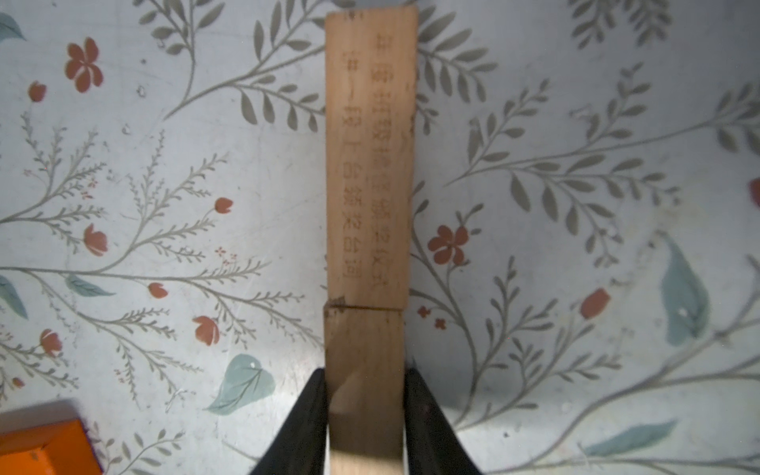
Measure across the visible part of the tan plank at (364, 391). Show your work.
Real size ≈ 2.3 cm
Endpoints: (328, 391), (403, 391)
Apparent size = 403 − 328 = 75 px
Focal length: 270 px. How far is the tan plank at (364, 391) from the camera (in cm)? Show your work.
Distance from the camera = focal length × real size / apparent size = 270 × 2.3 / 75 = 8.3 cm
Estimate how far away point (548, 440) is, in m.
0.092
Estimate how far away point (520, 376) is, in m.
0.090
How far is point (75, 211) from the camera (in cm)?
10.6
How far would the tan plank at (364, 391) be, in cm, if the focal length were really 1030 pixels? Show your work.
Distance from the camera = focal length × real size / apparent size = 1030 × 2.3 / 75 = 31.6 cm
